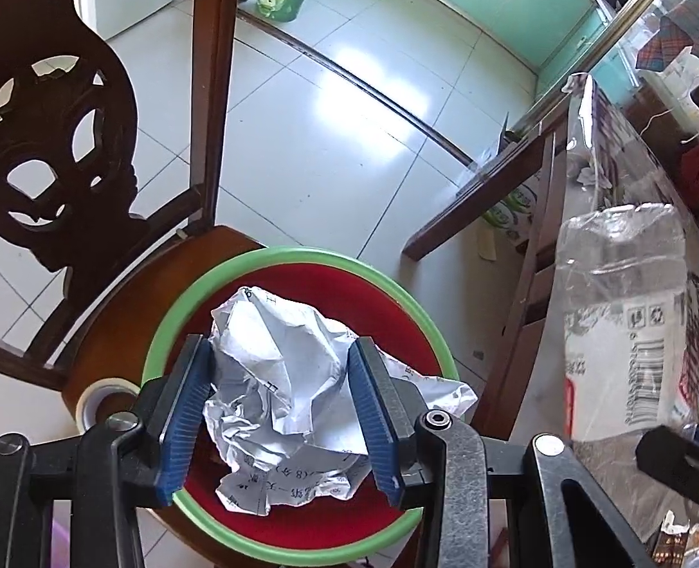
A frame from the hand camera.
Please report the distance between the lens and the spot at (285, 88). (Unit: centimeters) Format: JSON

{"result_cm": 123.9}

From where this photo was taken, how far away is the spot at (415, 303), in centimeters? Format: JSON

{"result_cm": 33.5}

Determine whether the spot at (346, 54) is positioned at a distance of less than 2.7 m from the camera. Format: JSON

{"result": true}

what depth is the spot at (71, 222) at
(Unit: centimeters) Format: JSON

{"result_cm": 28.3}

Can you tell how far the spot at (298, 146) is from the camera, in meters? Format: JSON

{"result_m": 1.168}

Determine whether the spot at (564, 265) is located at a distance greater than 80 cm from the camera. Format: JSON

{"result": false}

